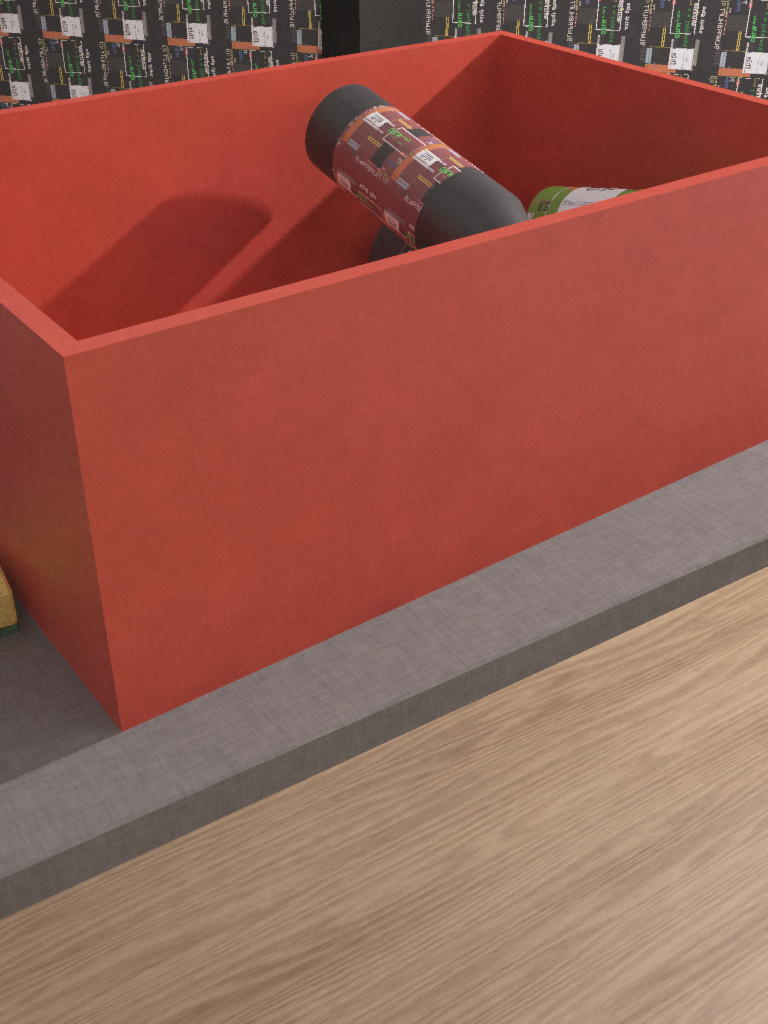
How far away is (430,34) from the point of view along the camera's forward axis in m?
3.590

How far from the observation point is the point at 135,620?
0.603m

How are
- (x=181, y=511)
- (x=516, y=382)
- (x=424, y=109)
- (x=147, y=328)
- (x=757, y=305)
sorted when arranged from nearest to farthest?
(x=147, y=328) → (x=181, y=511) → (x=516, y=382) → (x=757, y=305) → (x=424, y=109)

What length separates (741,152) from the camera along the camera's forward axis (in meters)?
0.899

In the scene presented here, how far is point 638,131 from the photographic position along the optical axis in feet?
3.195

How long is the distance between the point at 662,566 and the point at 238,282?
45.9 centimetres

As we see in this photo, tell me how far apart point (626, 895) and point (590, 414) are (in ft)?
3.213

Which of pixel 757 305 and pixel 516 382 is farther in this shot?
pixel 757 305

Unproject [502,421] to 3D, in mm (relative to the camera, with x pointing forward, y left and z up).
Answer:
(705, -70, 54)

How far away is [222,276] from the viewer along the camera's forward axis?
100.5cm

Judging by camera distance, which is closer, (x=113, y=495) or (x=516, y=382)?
(x=113, y=495)

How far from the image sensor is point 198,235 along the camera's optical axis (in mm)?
973

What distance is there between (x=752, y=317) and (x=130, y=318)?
1.593 feet

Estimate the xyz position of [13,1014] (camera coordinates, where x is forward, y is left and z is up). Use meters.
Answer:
(1.389, 0.433, -0.587)

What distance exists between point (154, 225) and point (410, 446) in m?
0.391

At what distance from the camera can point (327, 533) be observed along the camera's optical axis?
0.658 m

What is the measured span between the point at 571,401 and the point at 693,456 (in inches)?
6.13

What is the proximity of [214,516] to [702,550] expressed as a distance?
0.342 metres

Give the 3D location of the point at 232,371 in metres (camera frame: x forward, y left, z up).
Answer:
(0.569, 0.073, 0.067)

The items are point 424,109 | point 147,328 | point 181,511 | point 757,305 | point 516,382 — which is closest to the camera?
point 147,328

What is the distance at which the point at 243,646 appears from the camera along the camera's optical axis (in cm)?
65.9

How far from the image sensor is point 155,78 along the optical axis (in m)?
3.841

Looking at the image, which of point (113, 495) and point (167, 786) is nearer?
point (113, 495)
